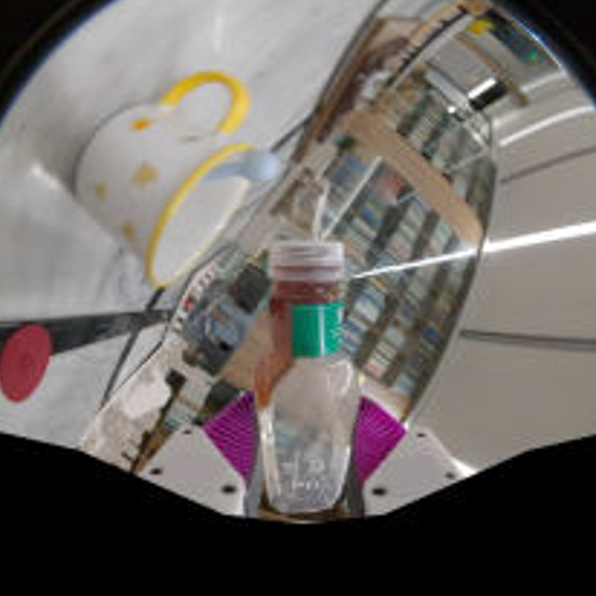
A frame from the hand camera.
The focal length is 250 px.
Input: i need the depth for the spot at (429, 365)
Give it in centimetres. Format: JSON
Output: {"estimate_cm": 282}
Input: Say whether the spot at (403, 175) is located less than 700 centimetres from the camera that shot this. Format: JSON
Output: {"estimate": true}
Input: Along the optical axis, what's the offset from the spot at (238, 319) to the spot at (423, 244)? Give it in centimetres. Format: JSON
Output: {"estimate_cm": 210}
Input: So how far away from us is the spot at (473, 351) in this picture? Give it in centimetres. Format: JSON
Output: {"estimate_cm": 252}
